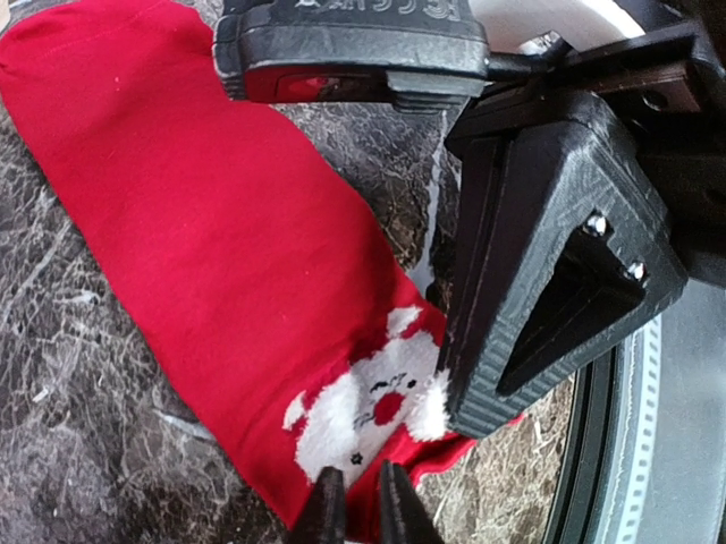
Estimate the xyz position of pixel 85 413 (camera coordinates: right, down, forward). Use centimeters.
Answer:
(-7.4, 3.9, 8.6)

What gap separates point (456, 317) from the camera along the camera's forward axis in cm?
9.7

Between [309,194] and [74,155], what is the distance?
0.249 feet

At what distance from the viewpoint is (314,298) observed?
11.4 cm

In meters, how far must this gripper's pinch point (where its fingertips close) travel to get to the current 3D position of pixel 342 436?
0.02

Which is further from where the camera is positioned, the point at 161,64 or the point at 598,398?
the point at 598,398

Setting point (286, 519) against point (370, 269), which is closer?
point (286, 519)

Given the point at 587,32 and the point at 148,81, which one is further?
the point at 148,81

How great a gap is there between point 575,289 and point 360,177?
0.285 feet

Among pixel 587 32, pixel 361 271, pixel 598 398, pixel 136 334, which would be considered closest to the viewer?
pixel 587 32

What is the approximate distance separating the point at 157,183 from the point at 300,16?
0.07 meters

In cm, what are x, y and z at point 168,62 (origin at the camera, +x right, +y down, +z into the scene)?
(-6.5, -7.4, 11.2)

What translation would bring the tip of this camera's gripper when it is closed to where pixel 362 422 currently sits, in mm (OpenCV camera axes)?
(0, -8, 20)

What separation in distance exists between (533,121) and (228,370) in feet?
0.33

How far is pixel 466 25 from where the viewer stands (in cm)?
6.1

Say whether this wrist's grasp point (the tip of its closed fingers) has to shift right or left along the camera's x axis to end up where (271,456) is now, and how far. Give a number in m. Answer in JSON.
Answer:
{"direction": "left", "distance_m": 0.026}

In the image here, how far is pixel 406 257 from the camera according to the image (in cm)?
14.6

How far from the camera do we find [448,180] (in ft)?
0.55

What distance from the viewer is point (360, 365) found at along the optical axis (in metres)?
0.12

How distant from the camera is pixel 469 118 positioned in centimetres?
11.3

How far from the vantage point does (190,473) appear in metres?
0.10

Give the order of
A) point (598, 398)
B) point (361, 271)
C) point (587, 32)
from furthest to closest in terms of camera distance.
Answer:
point (598, 398), point (361, 271), point (587, 32)

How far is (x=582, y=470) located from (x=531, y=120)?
7.42 inches

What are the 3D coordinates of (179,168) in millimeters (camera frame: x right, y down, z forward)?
(-51, -31, 103)

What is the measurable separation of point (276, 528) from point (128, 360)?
0.220 ft

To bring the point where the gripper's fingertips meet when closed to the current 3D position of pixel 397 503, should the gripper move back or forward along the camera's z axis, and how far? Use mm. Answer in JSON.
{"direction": "back", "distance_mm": 23}

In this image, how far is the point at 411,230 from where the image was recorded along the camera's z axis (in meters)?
0.15
